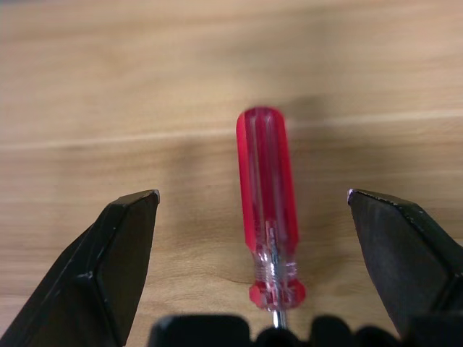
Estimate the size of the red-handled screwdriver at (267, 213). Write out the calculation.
Real span: about 8.4 cm
Opposite edges: (256, 107), (279, 311)
Span in pixels = sqrt((279 - 256)^2 + (311 - 107)^2) = 205 px
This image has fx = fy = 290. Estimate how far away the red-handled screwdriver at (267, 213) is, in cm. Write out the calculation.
Depth = focal length * real span / span in pixels = 290 * 8.4 / 205 = 11.9 cm
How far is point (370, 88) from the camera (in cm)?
13.6
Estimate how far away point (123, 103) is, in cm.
15.3
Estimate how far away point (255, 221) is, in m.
0.116
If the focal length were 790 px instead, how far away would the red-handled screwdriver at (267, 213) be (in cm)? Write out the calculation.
Depth = focal length * real span / span in pixels = 790 * 8.4 / 205 = 32.4 cm
